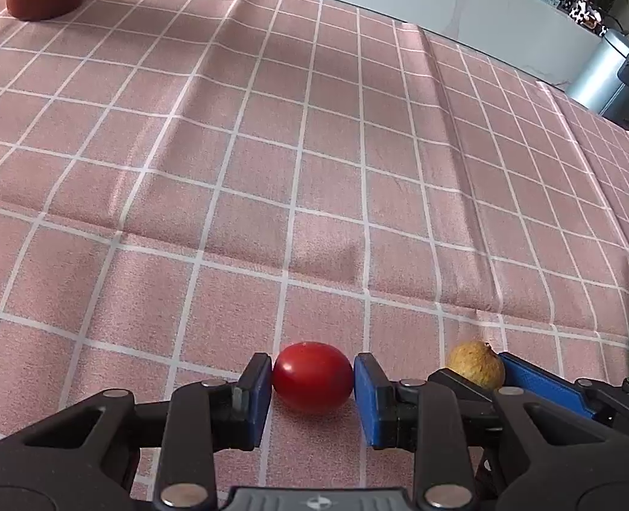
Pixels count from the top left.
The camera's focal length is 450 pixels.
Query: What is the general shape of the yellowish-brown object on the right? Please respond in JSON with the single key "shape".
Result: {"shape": "round"}
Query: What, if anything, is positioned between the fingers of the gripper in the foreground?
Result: A small, shiny red tomato is positioned between the gripper's fingers.
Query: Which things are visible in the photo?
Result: The photo shows a pink checked cloth, a small red tomato, a small yellowish-brown object, a silver cylindrical object, part of a reddish-brown object and a black gripper with blue pads.
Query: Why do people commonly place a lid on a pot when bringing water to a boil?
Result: A lid retains heat and steam, which helps the water boil sooner.
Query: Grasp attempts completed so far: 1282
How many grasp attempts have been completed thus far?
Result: A total of 1282 grasp attempts have been completed.
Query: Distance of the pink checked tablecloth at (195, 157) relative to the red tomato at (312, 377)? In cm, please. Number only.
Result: 13.5
